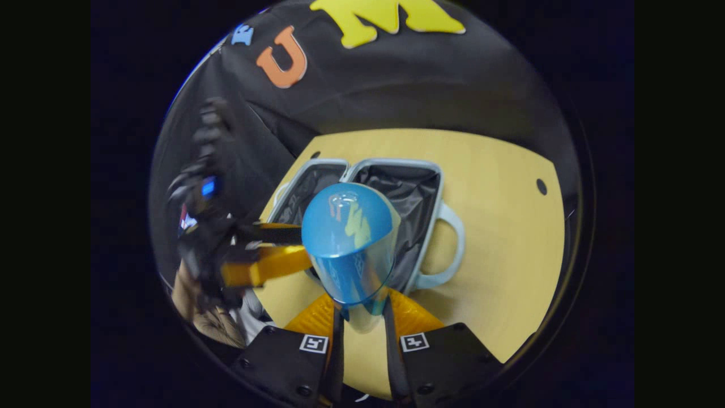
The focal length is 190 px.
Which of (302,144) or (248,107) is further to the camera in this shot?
(302,144)

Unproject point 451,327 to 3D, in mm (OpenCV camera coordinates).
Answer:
(48, 63, 73)

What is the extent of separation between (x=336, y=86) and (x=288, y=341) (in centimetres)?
68.2

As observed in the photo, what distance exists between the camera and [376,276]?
7.5 cm

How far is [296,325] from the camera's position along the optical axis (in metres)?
0.088

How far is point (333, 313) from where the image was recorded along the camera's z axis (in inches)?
4.08

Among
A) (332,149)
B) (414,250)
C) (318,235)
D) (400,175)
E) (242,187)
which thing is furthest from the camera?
(242,187)

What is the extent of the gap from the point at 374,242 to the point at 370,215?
0.038ft

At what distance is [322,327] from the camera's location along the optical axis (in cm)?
8.8

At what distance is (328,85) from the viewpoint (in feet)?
1.451

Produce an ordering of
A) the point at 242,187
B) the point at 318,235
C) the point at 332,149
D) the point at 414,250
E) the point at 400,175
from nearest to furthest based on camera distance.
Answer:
1. the point at 318,235
2. the point at 414,250
3. the point at 400,175
4. the point at 332,149
5. the point at 242,187

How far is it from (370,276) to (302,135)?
0.738 metres

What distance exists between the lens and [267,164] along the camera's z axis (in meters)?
0.750

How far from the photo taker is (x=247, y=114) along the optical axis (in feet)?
1.591

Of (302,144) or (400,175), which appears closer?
(400,175)

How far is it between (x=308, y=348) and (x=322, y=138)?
802 mm

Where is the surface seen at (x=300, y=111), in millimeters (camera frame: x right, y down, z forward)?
(-211, -441, 531)

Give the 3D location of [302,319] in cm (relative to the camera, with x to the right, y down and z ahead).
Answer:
(-3.5, 6.8, 9.4)

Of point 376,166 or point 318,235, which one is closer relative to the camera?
point 318,235

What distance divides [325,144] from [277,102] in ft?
0.906

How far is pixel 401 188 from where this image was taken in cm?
39.7

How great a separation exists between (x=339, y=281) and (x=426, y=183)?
1.134 feet

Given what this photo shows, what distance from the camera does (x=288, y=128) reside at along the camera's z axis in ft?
1.949
